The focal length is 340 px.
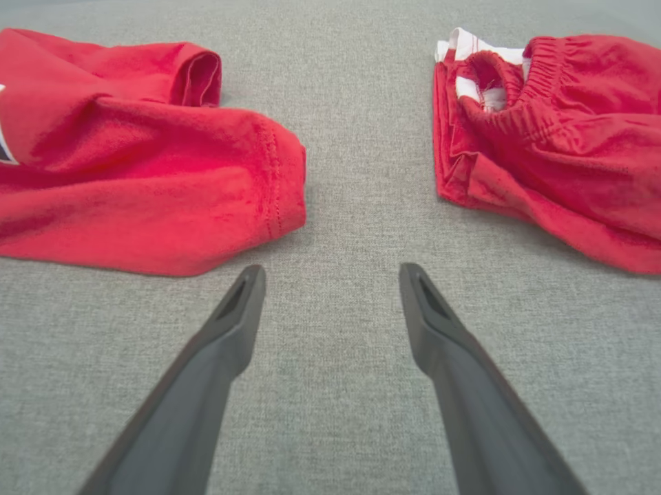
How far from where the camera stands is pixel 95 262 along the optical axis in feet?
0.527

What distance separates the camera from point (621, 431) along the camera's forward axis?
13.8 centimetres

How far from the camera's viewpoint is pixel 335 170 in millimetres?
195

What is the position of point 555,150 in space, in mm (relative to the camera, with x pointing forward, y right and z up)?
(148, 97, 42)

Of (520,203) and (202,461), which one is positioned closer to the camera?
(202,461)

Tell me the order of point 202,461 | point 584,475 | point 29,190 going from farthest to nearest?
1. point 29,190
2. point 584,475
3. point 202,461

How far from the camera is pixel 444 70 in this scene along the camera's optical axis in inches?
9.45

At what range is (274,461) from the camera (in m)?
0.133

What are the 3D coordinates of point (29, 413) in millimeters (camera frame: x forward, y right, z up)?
(136, -129, -72)

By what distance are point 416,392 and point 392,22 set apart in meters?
0.297

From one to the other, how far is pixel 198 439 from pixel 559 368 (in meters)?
0.152

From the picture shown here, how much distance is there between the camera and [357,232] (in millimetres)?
176

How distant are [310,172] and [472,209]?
9.0 cm

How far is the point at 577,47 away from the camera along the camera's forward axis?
196 mm

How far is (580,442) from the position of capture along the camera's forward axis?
136 mm

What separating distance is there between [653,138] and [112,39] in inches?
14.49

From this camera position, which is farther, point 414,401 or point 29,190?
point 29,190
